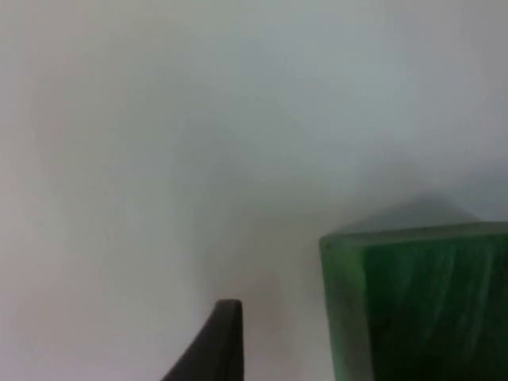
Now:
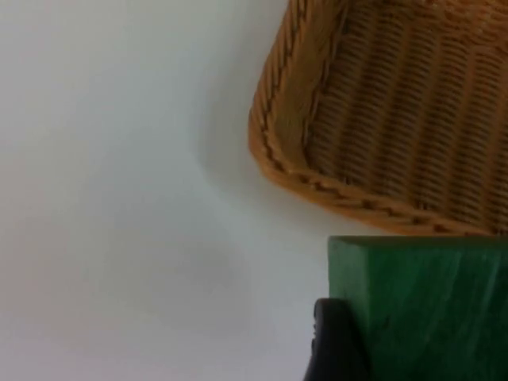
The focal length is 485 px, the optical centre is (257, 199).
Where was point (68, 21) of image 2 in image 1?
out of view
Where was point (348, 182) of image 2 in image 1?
out of view
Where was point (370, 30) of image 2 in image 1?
out of view
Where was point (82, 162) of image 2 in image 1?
out of view
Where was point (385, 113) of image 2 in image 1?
out of view
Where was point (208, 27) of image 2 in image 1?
out of view
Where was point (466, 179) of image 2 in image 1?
out of view
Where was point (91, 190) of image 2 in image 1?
out of view
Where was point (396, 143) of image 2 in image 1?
out of view
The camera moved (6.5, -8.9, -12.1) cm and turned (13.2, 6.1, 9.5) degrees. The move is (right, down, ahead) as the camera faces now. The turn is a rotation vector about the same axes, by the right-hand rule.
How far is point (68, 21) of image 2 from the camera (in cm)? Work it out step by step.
Match in image 1: out of view, so can't triangulate
Depth by eye ≈ 32.8 cm
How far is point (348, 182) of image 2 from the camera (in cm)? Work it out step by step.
Match in image 1: out of view, so can't triangulate
Depth by eye ≈ 29.9 cm
